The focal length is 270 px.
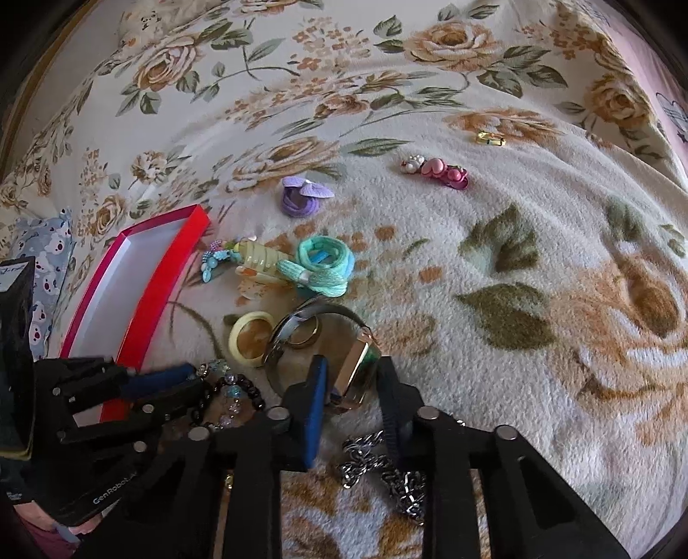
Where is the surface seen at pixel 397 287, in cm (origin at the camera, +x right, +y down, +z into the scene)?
(2.7, -0.4, 14.6)

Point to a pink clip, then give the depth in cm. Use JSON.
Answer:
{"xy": [439, 170], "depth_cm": 17.5}

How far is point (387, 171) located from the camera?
0.21 m

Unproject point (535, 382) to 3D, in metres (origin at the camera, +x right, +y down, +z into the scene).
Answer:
(0.084, 0.040, 0.093)

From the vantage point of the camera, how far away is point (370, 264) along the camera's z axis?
0.16 meters

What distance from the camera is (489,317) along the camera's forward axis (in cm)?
11.9

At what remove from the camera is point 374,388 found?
11.9 centimetres

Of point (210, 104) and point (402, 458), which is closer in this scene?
point (402, 458)

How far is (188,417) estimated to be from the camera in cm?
13.3

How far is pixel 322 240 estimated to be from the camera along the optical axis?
17.0 cm

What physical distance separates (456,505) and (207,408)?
0.484 ft

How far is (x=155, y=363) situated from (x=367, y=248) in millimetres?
194

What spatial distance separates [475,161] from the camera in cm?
18.7

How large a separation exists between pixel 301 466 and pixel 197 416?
0.11 meters

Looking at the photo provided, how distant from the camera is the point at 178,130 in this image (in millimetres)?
388

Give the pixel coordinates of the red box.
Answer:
(142,293)

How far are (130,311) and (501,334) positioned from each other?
1.121ft

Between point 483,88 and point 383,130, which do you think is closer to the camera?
point 383,130

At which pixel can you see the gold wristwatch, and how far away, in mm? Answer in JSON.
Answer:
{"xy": [357, 372], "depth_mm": 112}

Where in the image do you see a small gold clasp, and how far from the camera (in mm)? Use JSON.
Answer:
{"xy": [490, 138], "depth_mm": 205}

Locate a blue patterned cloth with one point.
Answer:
[41,267]

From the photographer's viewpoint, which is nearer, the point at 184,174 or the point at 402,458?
the point at 402,458

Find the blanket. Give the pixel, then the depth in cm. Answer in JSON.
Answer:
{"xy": [516, 280], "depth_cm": 12.5}
